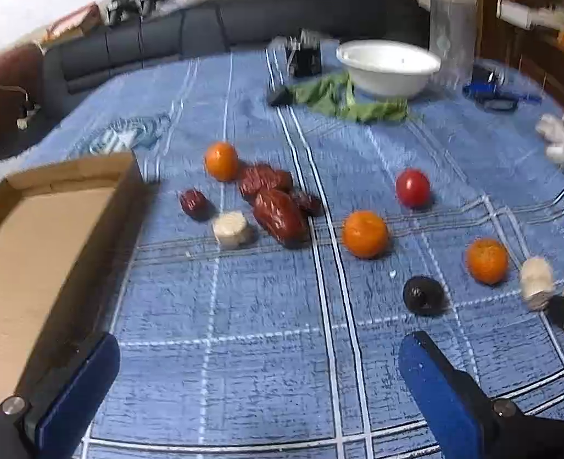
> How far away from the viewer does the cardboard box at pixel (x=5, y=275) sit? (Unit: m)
0.229 m.
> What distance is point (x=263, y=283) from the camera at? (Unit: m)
0.217 m.
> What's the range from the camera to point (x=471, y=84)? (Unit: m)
0.434 m.
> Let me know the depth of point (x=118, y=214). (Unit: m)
0.254 m.
